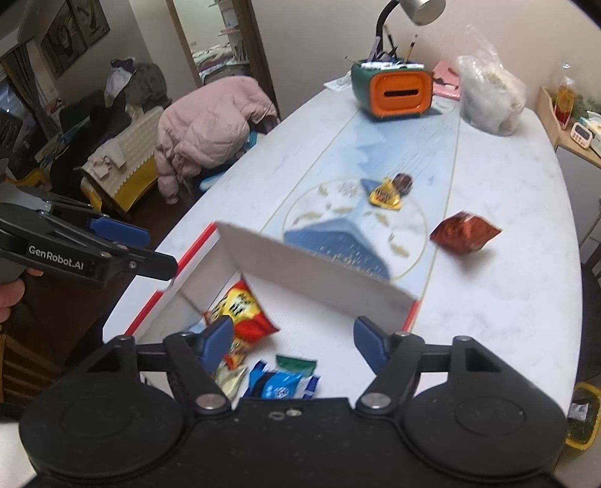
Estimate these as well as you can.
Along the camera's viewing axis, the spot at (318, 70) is 1095 mm out.
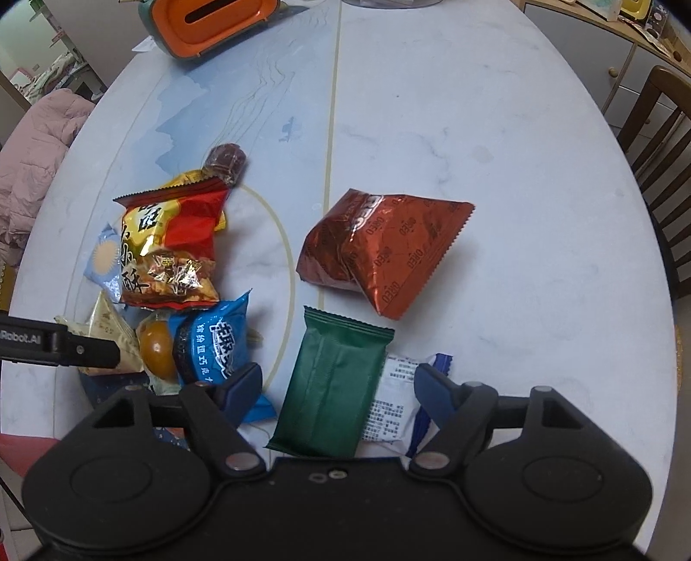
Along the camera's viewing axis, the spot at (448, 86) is 268 mm out.
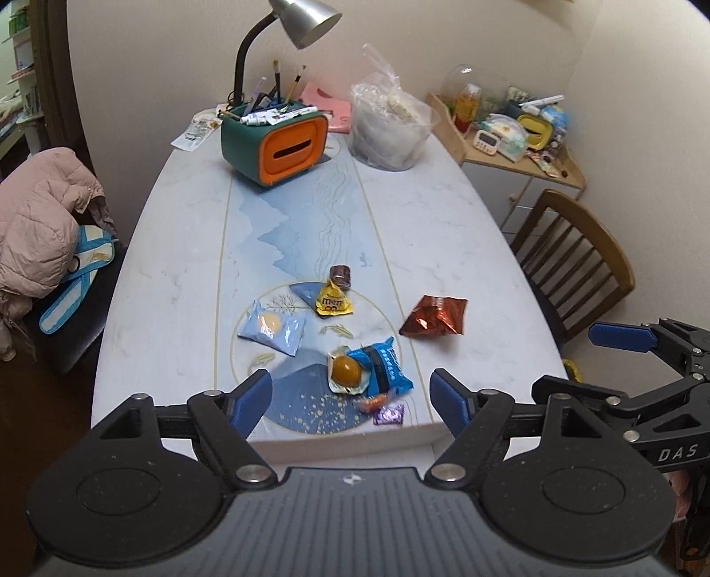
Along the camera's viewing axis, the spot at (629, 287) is 757 mm out.
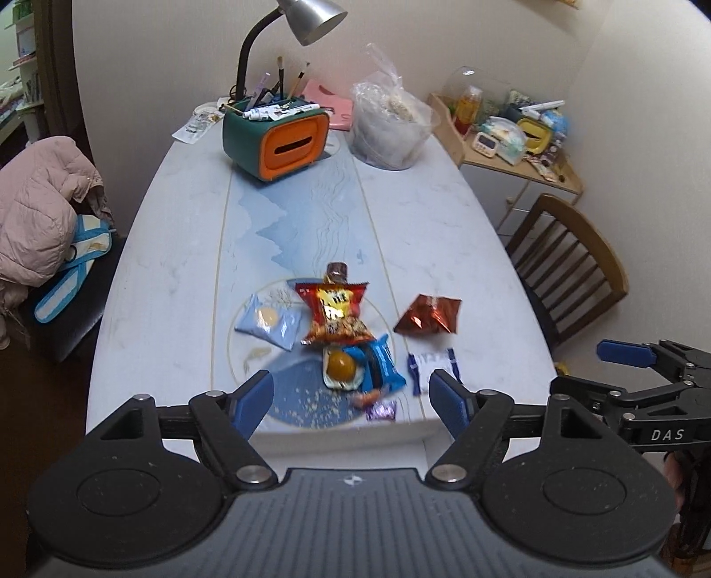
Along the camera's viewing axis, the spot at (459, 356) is 522 mm out.
